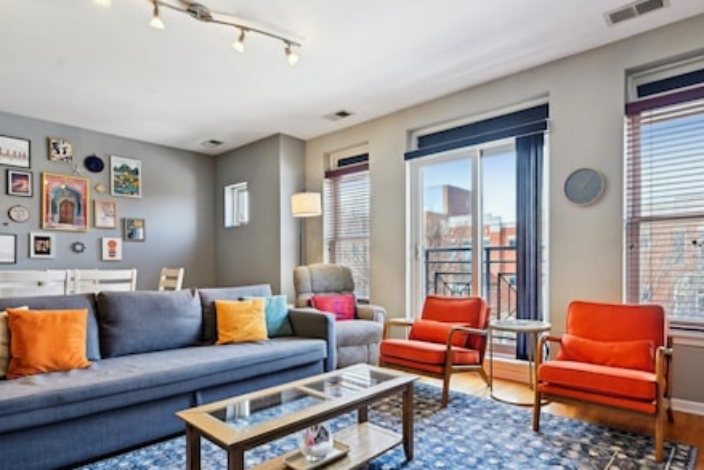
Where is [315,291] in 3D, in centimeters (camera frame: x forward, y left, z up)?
(462, 39, -63)

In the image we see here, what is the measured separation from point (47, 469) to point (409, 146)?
13.3 ft

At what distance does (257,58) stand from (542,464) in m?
3.60

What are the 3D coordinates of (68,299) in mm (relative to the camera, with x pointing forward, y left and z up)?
(2871, 1853, -435)

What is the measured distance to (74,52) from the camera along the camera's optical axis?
3.65 metres

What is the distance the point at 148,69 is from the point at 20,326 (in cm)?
247

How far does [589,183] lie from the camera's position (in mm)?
3314

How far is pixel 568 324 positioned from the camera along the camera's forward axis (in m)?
2.95

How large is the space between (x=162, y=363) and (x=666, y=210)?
3679mm

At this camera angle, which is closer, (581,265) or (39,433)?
(39,433)

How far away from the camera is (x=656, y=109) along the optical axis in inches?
122

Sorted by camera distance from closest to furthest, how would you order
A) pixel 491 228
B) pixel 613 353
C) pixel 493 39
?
pixel 613 353 → pixel 493 39 → pixel 491 228

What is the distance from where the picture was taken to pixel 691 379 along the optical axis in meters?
2.77

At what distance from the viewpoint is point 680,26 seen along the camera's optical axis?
3007 mm

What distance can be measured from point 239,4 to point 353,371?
252 centimetres

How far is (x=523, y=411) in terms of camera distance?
2.85 m

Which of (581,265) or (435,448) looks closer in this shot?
(435,448)

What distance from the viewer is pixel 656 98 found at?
3067 millimetres

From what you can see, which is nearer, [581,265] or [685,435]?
[685,435]

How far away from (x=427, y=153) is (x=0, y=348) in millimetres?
3771

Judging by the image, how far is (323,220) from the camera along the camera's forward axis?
571 cm

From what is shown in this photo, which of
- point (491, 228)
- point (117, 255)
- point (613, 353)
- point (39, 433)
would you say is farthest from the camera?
point (117, 255)

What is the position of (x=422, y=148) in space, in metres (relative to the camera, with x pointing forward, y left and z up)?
(4.64, -0.79, 0.93)
